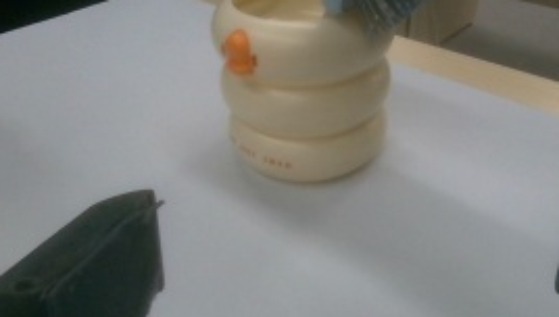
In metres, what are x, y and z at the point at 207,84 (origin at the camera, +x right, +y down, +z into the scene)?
(-0.061, -0.063, 0.401)

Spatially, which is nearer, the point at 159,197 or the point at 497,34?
the point at 159,197

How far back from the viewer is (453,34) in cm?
200.3

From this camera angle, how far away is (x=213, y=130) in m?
0.341

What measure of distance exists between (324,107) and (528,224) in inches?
5.22

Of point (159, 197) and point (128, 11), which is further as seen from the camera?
point (128, 11)

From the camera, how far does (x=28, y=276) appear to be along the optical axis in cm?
6.2

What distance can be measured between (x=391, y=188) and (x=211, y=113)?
158mm

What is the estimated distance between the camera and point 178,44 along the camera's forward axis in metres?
0.472

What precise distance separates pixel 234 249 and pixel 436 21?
1.813 m

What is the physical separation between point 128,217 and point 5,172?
28.5 centimetres

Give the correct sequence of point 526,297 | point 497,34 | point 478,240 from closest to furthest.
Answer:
1. point 526,297
2. point 478,240
3. point 497,34

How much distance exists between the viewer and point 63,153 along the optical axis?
1.084 ft

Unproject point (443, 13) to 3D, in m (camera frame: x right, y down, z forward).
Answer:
(0.666, -0.588, 1.814)

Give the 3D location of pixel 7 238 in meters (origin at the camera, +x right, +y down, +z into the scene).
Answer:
(-0.153, 0.046, 0.266)

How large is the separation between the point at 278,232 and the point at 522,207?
14.4cm

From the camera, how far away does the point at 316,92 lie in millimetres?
244

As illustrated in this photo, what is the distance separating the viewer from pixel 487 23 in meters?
1.910

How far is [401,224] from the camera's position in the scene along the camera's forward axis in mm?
251

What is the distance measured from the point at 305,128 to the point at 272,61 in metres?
0.043

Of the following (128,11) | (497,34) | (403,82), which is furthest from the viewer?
(497,34)

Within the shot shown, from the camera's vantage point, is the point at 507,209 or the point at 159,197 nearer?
the point at 507,209

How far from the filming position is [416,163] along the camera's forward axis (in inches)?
11.54
